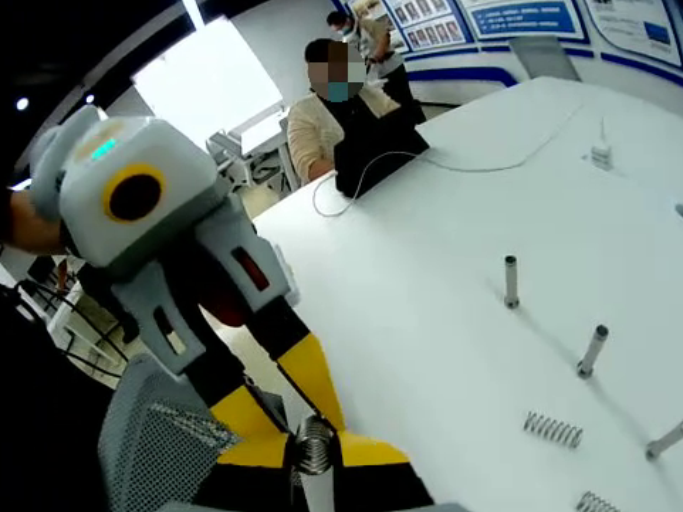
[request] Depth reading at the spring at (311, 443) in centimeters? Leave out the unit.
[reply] 9.8
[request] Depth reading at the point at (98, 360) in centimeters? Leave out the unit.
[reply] 229.0
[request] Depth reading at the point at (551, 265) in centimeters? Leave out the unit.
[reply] 26.6
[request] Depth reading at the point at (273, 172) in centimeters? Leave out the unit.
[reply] 213.5
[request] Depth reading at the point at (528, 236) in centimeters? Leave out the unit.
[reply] 31.1
